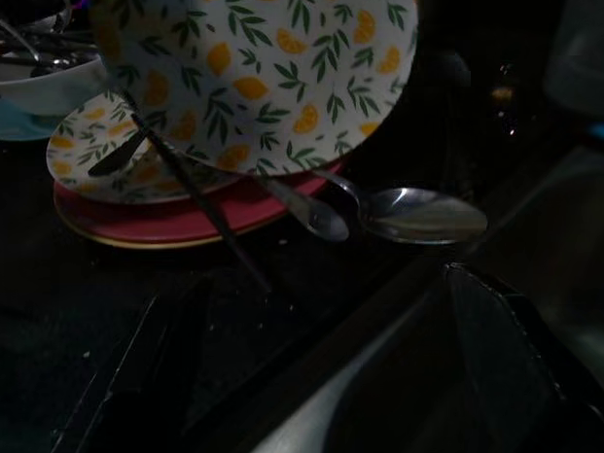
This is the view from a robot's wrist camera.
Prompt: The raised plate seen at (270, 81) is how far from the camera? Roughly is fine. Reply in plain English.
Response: 24 centimetres or so.

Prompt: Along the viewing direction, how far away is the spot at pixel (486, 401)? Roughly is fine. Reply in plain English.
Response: That's 8 centimetres.

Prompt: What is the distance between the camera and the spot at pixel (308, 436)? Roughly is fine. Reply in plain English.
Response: Roughly 17 centimetres from the viewpoint.

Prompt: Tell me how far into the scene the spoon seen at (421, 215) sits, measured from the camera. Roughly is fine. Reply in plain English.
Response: Around 20 centimetres.

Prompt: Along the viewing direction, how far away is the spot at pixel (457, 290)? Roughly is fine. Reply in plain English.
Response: Roughly 10 centimetres.

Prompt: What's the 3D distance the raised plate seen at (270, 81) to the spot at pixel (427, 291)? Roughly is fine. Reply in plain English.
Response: Somewhere around 16 centimetres.

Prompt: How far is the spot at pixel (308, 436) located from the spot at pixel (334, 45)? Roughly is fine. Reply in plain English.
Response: Close to 22 centimetres.

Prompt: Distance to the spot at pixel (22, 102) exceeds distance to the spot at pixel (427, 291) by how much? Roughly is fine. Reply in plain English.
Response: Looks like 13 centimetres.

